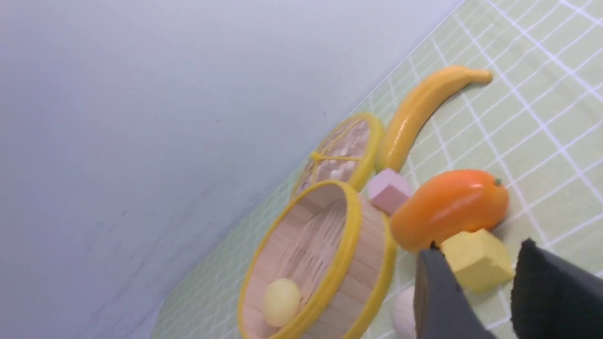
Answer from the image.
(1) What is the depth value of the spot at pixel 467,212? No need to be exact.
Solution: 345 mm
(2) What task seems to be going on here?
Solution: Picking up and sorting toy objects
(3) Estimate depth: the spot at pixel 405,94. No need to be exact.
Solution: 662 mm
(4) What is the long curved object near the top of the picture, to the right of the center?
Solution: It looks like a yellow-orange toy banana.
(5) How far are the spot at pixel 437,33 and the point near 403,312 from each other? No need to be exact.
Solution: 500 mm
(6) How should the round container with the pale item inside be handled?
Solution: Grip it gently by the rim and keep it level so the item inside doesn't fall out.
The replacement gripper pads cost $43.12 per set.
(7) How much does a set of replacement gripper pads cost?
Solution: A set of replacement gripper pads costs $43.12.
